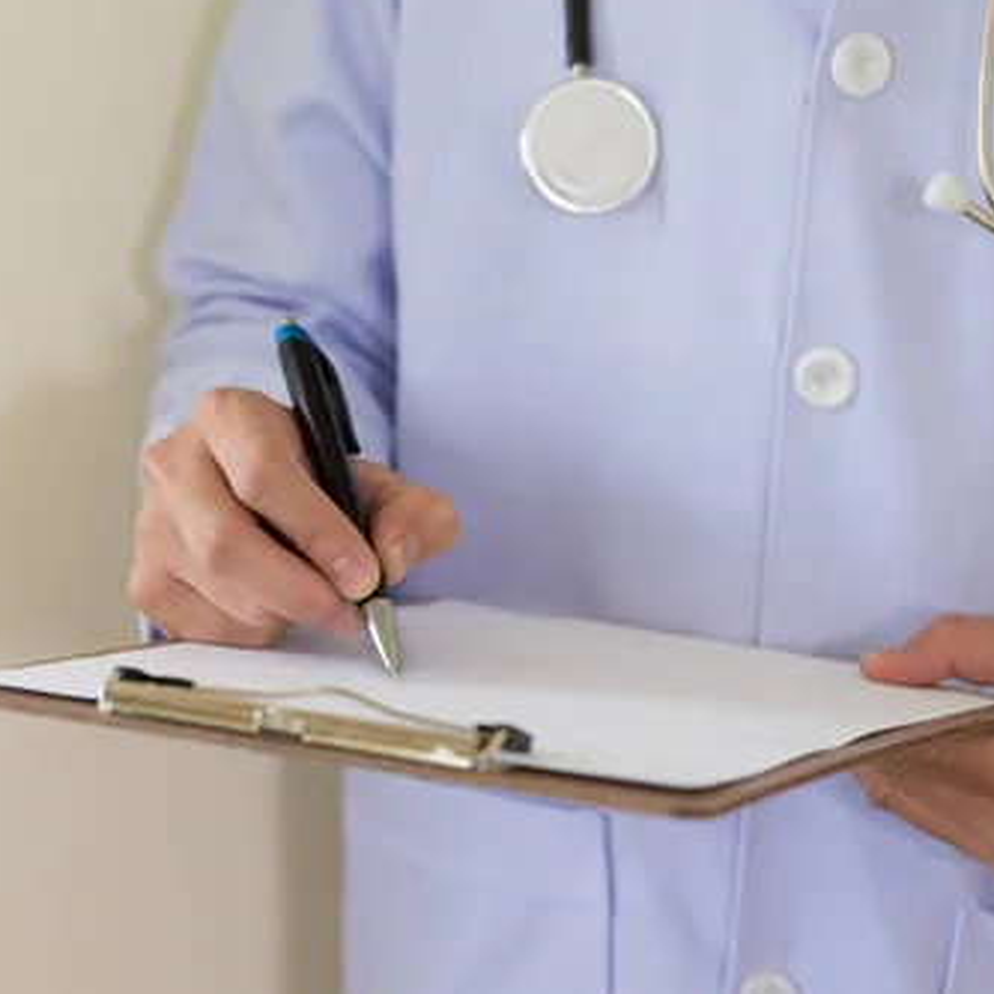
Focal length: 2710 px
Need to know the nearer one: the pen at column 335, row 464 or the metal clipboard clip. -> the metal clipboard clip
depth of the wooden clipboard board -> 75.0 centimetres
does the stethoscope chest piece sit further than 40 centimetres away from the lens -> yes
Work out how far the clipboard is from the camera's viewpoint. -> 80.6 centimetres
Distance of the point at column 556, row 476 from the lens? -> 102.5 centimetres
Looking at this photo, what's the depth of the point at column 914, row 308? -> 95.1 centimetres
Which is at a greater distance from the camera, the point at column 461, row 49 or the point at column 237, row 974? -> the point at column 237, row 974
